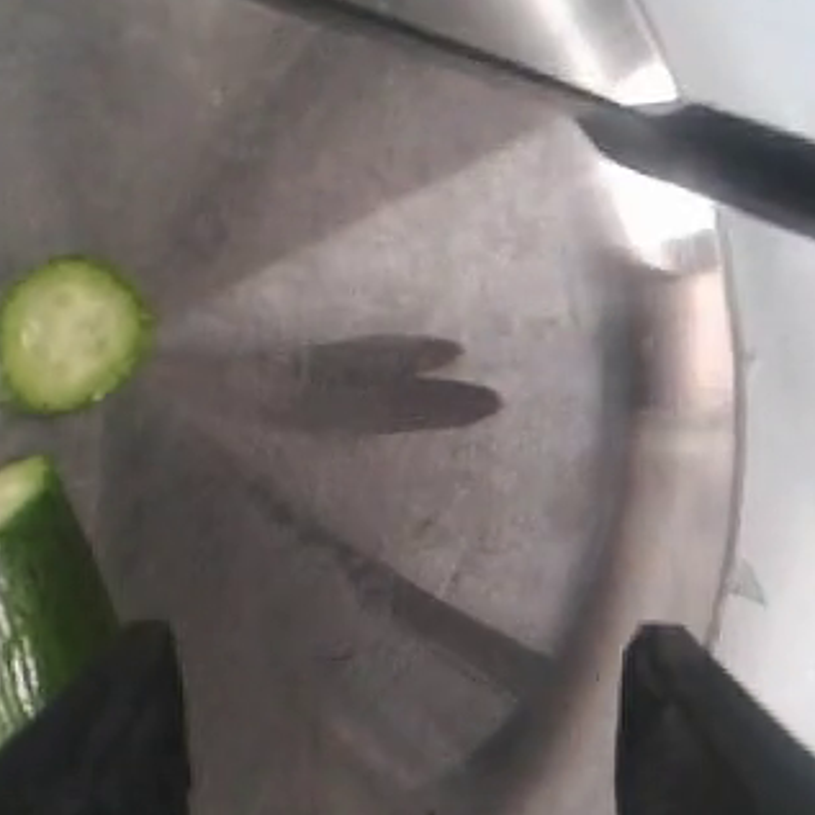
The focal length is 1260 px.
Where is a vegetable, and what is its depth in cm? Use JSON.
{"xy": [65, 332], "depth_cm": 19.0}
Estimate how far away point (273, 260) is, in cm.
22.2
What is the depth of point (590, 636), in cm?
23.8
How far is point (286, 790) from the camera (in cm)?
20.7
